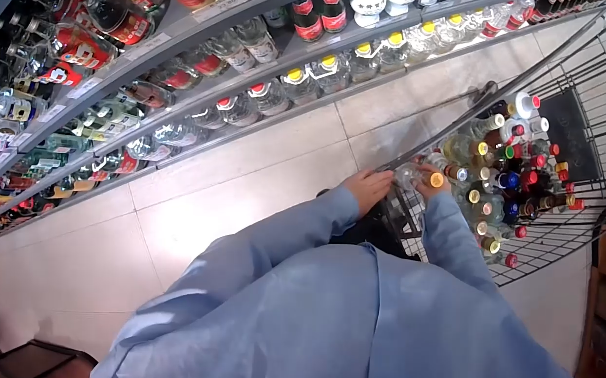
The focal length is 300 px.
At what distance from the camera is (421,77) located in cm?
122.4

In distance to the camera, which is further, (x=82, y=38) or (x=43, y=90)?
(x=43, y=90)

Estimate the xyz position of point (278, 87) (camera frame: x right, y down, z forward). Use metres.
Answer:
(-0.087, -0.370, 1.047)

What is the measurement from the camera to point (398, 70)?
41.75 inches

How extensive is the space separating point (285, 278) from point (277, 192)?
110.2cm

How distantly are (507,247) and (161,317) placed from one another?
0.764 m

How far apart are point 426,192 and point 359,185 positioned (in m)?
0.155

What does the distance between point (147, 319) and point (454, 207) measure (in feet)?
1.744

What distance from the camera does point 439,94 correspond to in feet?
3.912

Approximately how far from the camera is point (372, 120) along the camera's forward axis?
1246 mm

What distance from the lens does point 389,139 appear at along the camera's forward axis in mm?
1222

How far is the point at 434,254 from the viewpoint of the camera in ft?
1.657

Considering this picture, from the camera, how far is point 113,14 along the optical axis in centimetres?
37.8

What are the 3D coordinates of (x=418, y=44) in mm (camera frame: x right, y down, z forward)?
(420, -497, 919)

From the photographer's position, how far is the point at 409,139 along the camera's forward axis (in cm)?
122.7

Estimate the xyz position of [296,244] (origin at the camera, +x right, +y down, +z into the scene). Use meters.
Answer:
(-0.008, 0.076, 0.403)

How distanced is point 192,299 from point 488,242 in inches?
23.93

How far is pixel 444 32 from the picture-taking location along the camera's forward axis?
91.4 cm

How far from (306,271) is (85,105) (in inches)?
26.28
